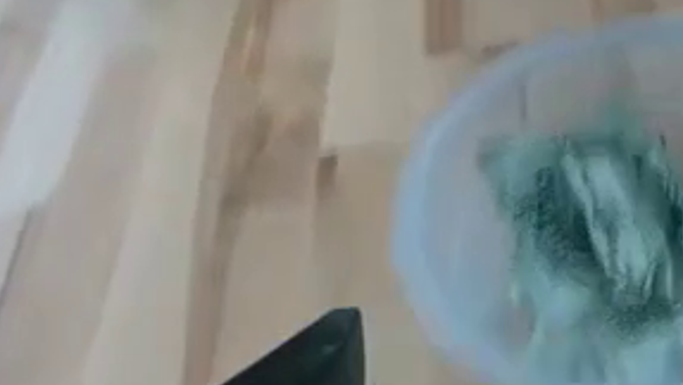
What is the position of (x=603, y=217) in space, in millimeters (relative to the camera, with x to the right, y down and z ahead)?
(63, 6, 180)

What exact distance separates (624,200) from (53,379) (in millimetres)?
232

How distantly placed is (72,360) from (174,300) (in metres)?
0.045

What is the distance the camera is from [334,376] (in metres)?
0.088

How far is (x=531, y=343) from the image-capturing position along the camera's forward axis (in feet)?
0.588

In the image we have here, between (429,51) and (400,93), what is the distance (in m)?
0.025

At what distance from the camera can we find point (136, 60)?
0.413 metres

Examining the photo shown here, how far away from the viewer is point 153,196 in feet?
1.151

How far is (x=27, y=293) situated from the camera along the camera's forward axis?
34.4 cm

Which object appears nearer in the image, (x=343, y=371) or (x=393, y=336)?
(x=343, y=371)

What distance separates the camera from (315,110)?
0.344 m

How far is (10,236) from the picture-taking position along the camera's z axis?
37.0 centimetres

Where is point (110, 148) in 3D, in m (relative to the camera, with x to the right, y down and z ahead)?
(-0.106, -0.020, 0.380)

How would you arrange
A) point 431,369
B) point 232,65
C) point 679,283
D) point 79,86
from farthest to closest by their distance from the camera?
point 79,86 → point 232,65 → point 431,369 → point 679,283

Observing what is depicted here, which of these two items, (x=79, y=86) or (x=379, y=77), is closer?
(x=379, y=77)

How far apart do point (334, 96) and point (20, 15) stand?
0.235 metres

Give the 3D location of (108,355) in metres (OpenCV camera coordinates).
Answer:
(-0.087, 0.062, 0.309)

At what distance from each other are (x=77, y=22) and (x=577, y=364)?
1.219 ft

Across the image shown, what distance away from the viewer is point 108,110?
398mm

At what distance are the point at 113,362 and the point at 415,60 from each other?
0.173 m

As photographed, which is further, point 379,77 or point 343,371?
point 379,77

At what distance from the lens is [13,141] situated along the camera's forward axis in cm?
41.2

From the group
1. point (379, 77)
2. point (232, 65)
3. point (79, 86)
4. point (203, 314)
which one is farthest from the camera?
point (79, 86)
